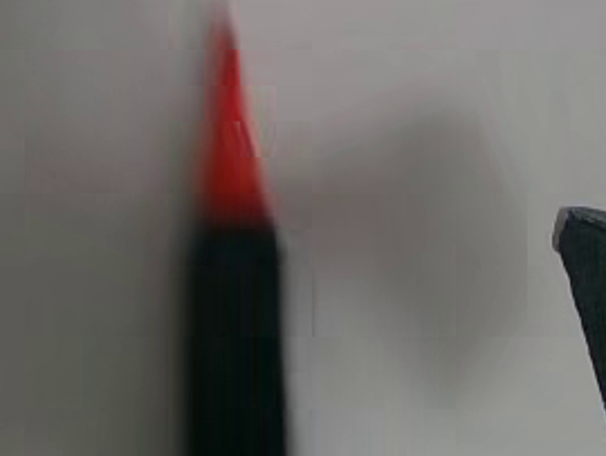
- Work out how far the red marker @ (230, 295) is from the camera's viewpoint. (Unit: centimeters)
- Approximately 11.7 centimeters
